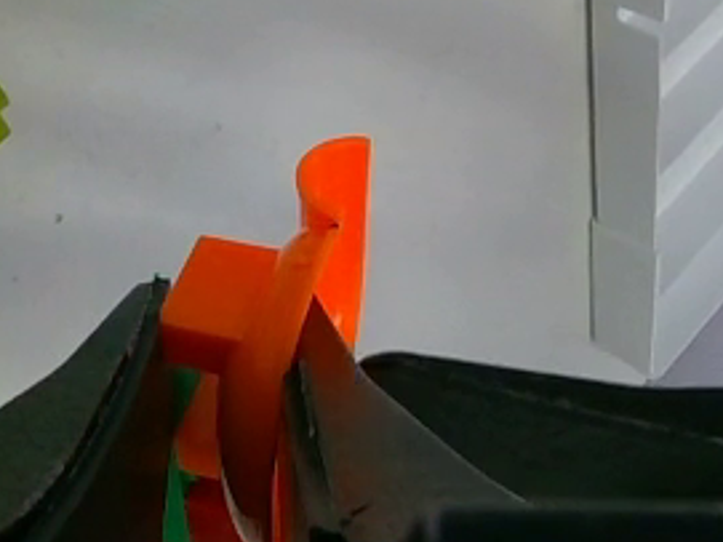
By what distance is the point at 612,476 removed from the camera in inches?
5.75

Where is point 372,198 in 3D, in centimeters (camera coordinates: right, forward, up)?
(0.4, 43.7, 3.0)

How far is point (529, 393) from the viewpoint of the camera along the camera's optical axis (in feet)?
0.521

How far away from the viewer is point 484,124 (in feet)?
1.554

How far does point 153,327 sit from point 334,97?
275mm

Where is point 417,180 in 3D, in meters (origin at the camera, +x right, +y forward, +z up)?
(0.024, 0.454, 0.040)

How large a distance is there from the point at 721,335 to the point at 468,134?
0.448m

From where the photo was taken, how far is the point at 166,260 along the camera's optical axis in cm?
36.2

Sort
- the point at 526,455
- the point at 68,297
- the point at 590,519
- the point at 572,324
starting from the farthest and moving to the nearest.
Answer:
the point at 572,324
the point at 68,297
the point at 526,455
the point at 590,519

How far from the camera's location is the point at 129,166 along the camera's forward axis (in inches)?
12.87

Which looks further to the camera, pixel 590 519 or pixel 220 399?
pixel 220 399

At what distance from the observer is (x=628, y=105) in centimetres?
51.7

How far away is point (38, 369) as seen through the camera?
34.2 cm

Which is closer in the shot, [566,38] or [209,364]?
[209,364]

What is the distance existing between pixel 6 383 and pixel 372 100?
0.173 metres

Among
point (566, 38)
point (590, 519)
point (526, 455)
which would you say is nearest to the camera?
point (590, 519)

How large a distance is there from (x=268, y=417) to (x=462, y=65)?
0.340 m

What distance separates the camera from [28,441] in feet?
0.285

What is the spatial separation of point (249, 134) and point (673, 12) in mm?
255

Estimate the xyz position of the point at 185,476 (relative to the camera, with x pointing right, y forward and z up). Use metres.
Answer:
(-0.023, 0.136, -0.026)

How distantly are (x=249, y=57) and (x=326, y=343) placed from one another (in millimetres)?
241

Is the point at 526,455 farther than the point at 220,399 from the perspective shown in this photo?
Yes

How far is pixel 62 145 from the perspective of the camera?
303 mm
